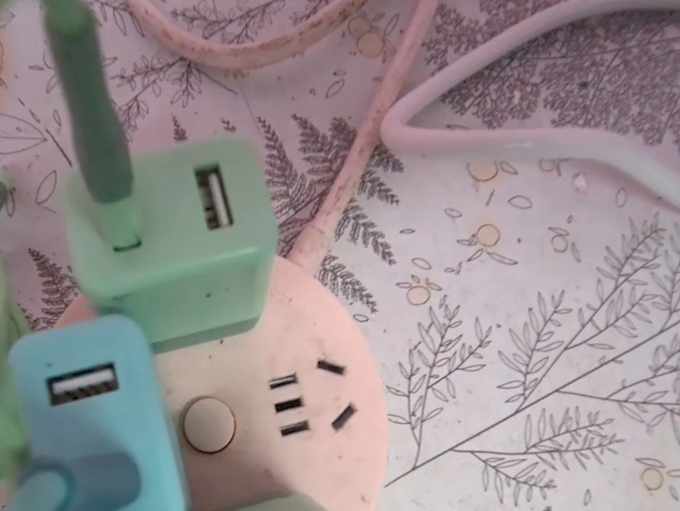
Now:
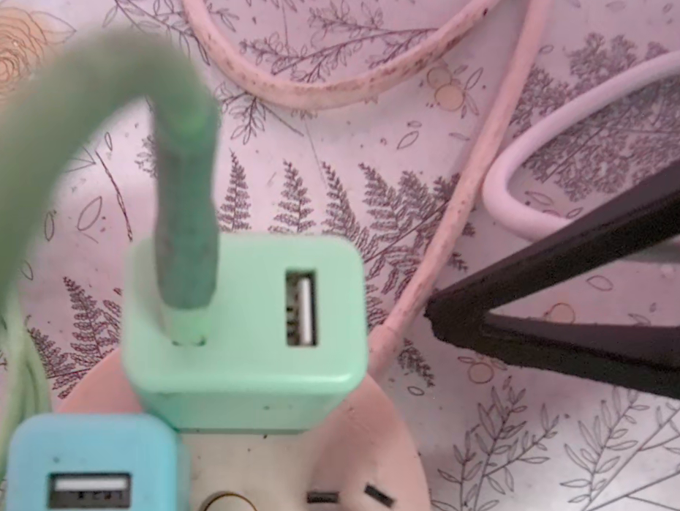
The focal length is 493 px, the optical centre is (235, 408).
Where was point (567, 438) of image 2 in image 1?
[500, 345]
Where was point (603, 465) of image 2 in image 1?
[534, 366]
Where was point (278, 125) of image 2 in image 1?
[214, 86]
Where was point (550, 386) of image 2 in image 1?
[481, 300]
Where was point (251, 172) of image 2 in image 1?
[192, 133]
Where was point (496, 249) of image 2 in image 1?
[424, 181]
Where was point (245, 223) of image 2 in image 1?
hidden
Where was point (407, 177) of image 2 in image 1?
[337, 123]
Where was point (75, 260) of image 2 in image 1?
[38, 231]
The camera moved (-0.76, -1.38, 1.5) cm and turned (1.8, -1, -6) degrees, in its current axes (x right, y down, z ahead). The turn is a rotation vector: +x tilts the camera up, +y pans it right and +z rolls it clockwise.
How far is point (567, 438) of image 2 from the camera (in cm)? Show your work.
Same point in image 1: (500, 345)
Lens distortion: small
Corrected for the turn = (500, 345) rotated by (-1.8, 1, 6) degrees = (515, 389)
Disparity in x = 515 - 567 = -52 px
Pixels from centre = 515 - 235 = 280 px
Depth = (focal length * move right - pixels from centre * move ahead) / disparity = (493 * (-0.76) - 280 * 1.5) / (-52) = (-374.68 - 420) / (-52) = -794.68 / (-52) = 15.3 cm
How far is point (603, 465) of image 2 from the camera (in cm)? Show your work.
Same point in image 1: (534, 366)
Lens distortion: small
Corrected for the turn = (534, 366) rotated by (-1.8, 1, 6) degrees = (547, 413)
Disparity in x = 547 - 603 = -56 px
Pixels from centre = 547 - 235 = 312 px
Depth = (focal length * move right - pixels from centre * move ahead) / disparity = (493 * (-0.76) - 312 * 1.5) / (-56) = (-374.68 - 468) / (-56) = -842.68 / (-56) = 15.0 cm
